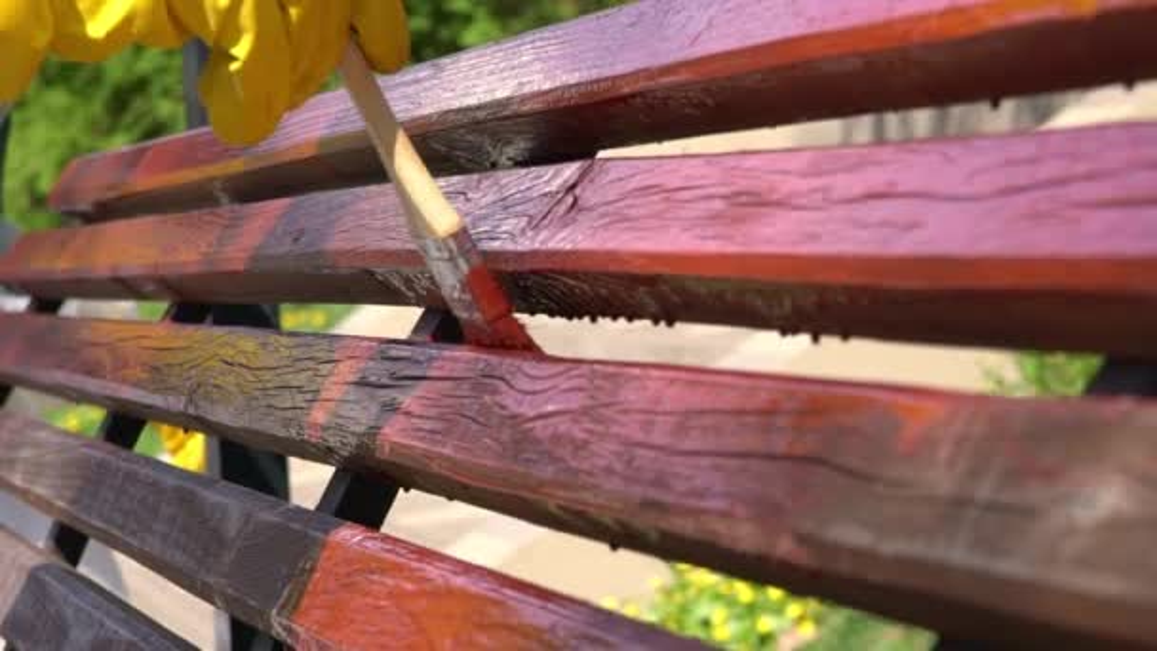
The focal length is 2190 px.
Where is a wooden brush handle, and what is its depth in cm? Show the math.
Location: (398, 153)
Endpoints: (347, 48), (444, 238)
Size in the image = √((444 − 347)² + (238 − 48)²) = 213 px
Physical size ≈ 9.3 cm
Distance from the camera = focal length × physical size / size in the image = 2190 × 9.3 / 213 = 95.6 cm
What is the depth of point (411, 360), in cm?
98.7
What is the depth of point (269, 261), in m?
1.166
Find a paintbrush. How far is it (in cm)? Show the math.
Location: (436, 221)
Endpoints: (345, 58), (505, 347)
Size in the image = √((505 − 345)² + (347 − 58)²) = 330 px
Physical size ≈ 14.5 cm
Distance from the camera = focal length × physical size / size in the image = 2190 × 14.5 / 330 = 96.2 cm
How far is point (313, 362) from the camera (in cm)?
107.4
